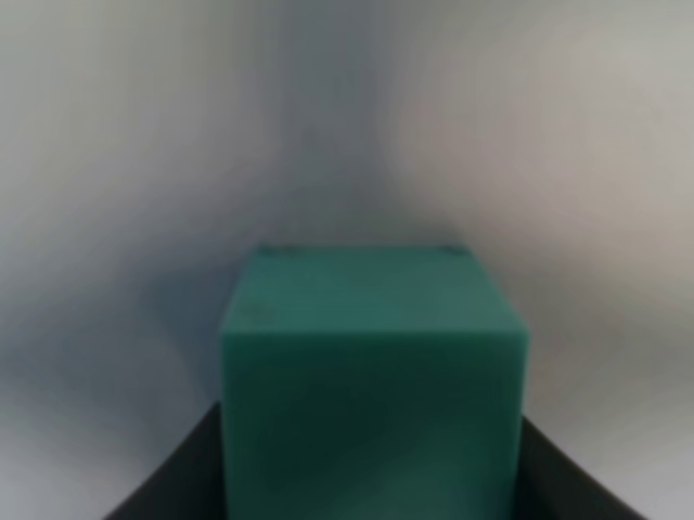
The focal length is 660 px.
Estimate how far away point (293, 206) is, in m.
0.11
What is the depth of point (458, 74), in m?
0.11
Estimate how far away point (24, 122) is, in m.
0.11
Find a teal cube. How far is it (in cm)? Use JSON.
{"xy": [374, 367], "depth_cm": 8.7}
